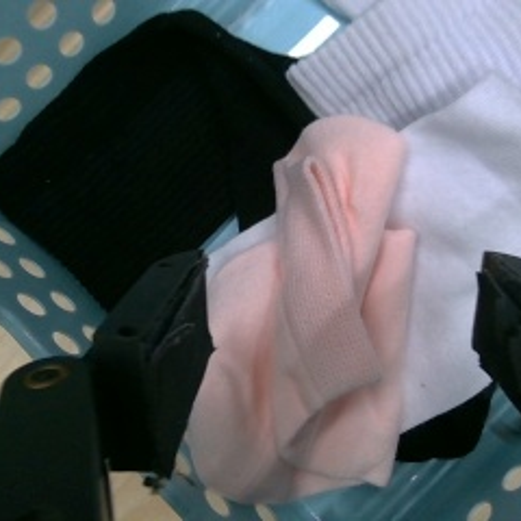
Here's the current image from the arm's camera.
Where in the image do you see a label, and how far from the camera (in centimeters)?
I can't answer that: there isn't a label in the photo.
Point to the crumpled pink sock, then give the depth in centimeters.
(331, 326), 13 cm
